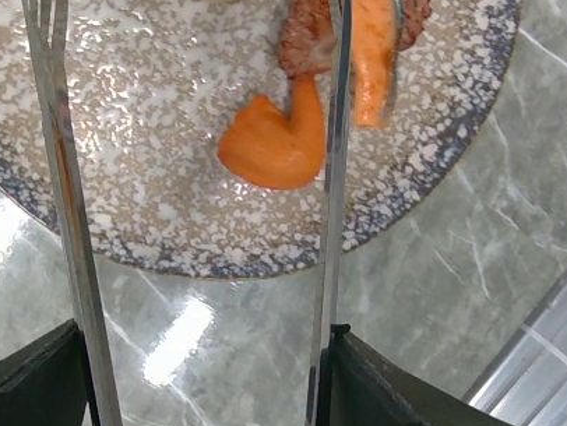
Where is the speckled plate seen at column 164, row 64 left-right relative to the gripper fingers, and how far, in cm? 2.6 cm left, approximately.
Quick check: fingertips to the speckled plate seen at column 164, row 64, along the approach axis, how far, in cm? About 15.3 cm.
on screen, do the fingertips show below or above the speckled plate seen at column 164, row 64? The fingertips appear below the speckled plate seen at column 164, row 64 in the picture.
